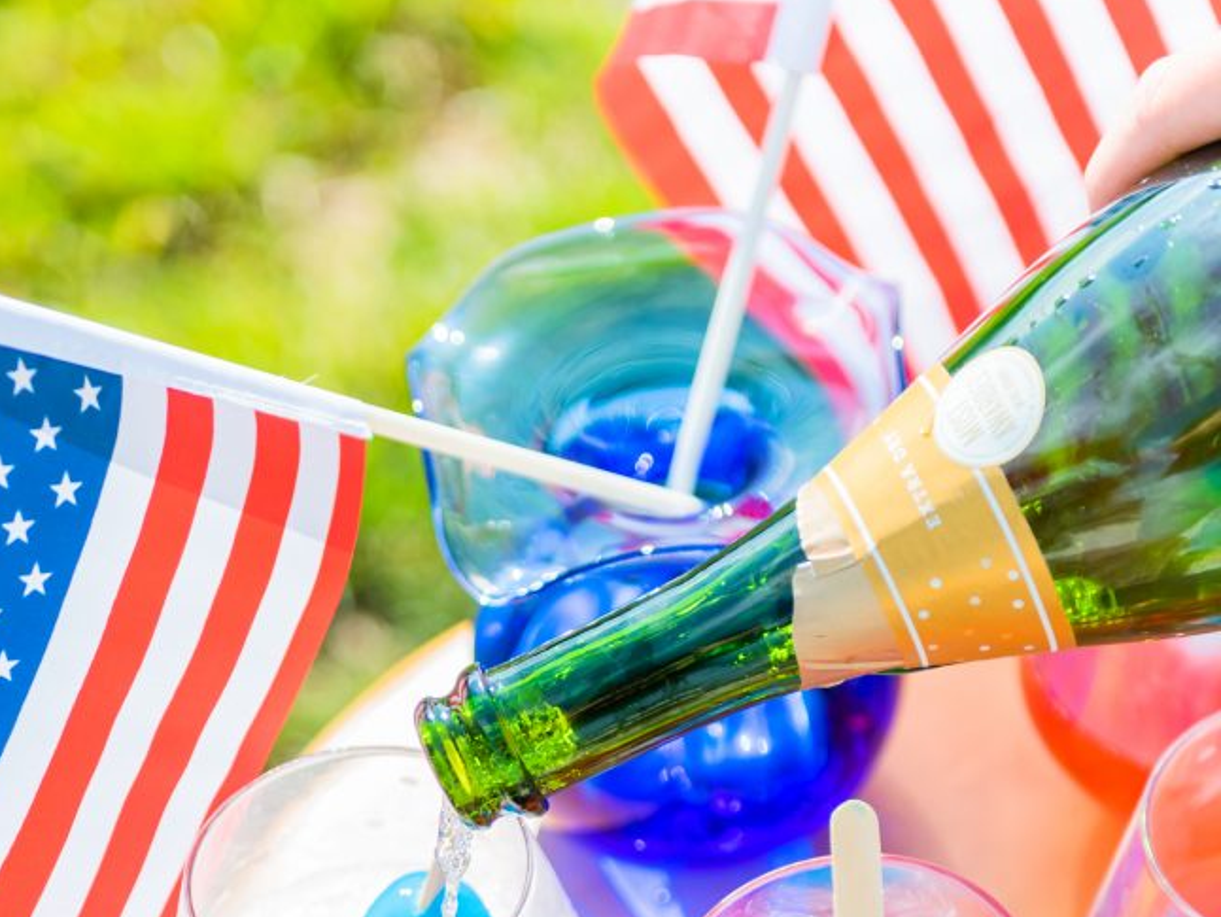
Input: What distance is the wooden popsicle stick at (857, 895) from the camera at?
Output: 689 mm
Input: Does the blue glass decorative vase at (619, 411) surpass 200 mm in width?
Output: no
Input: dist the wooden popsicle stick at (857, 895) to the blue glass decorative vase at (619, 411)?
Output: 207 mm
